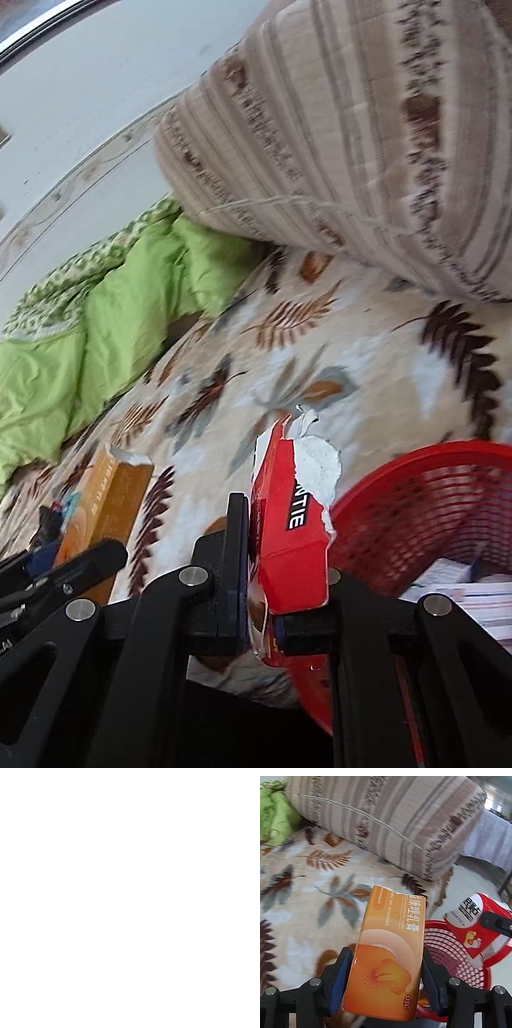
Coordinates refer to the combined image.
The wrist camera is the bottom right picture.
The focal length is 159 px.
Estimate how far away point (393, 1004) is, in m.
0.082
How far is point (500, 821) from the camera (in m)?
1.136
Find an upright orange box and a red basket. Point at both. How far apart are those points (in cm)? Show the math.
Upright orange box: pixel (386, 957), depth ≈ 9.9 cm
Red basket: pixel (458, 959), depth ≈ 33.5 cm
Difference in the image plane ≈ 19.4 cm
Depth difference = 33.5 - 9.9 = 23.6 cm
Total distance = sqrt(difference in the image plane^2 + depth difference^2) = sqrt(19.4^2 + 23.6^2) = 30.6 cm
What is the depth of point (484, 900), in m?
0.158
